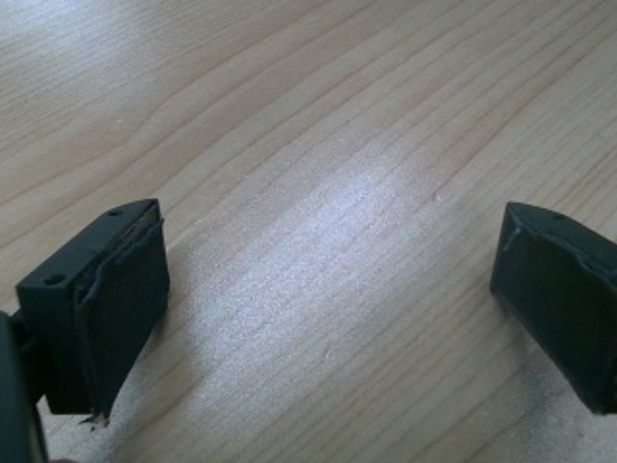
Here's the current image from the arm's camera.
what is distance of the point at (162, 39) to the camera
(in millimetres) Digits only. 137
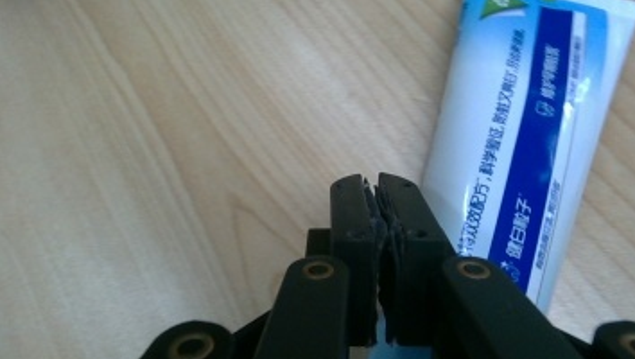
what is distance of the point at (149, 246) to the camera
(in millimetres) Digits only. 137
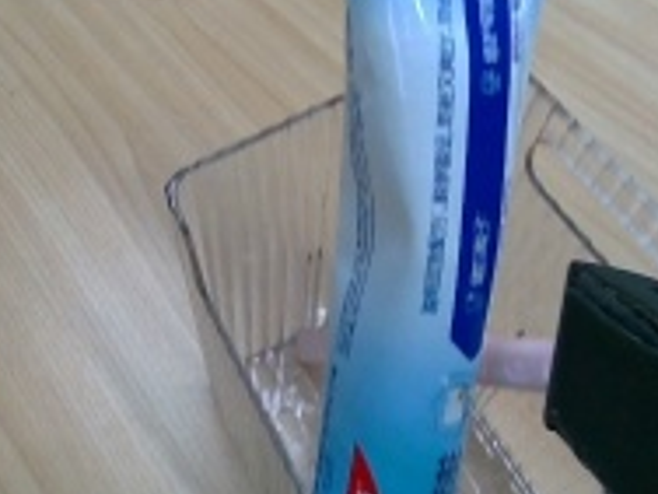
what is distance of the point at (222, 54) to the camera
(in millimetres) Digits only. 354
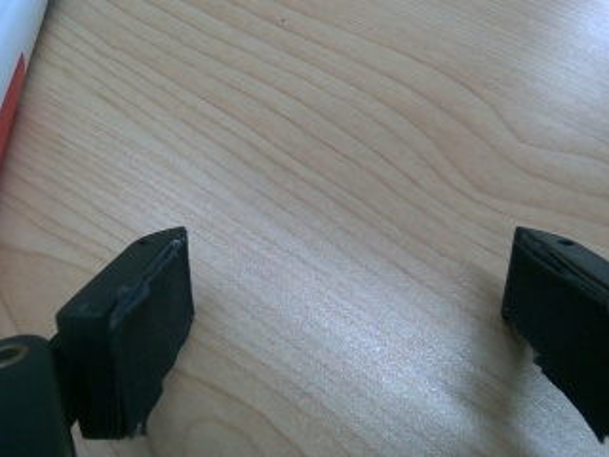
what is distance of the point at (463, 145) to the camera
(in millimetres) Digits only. 128
